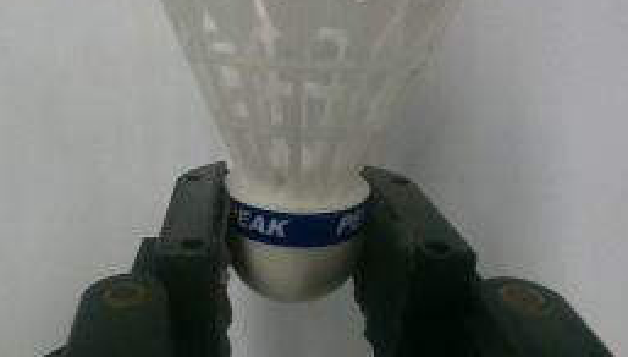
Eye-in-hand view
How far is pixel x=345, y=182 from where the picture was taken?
Approx. 7.6 cm
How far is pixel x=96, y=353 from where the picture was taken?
Approx. 5.1 cm
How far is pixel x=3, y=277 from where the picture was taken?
Approx. 14.4 cm
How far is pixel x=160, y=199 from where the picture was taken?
Approx. 15.4 cm
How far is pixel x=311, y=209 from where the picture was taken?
Approx. 7.4 cm
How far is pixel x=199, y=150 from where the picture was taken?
Approx. 15.6 cm
